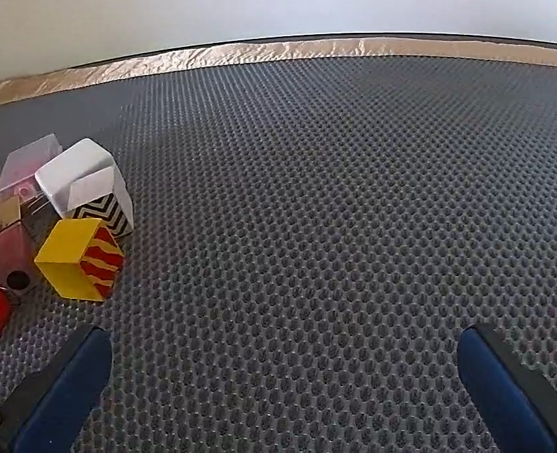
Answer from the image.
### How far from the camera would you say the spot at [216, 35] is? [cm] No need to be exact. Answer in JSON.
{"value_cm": 47}

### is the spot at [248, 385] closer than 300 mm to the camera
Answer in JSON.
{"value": true}

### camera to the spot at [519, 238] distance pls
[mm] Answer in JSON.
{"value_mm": 177}

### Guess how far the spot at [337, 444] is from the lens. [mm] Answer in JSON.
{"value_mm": 130}

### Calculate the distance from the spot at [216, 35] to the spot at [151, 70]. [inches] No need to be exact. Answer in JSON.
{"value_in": 4}

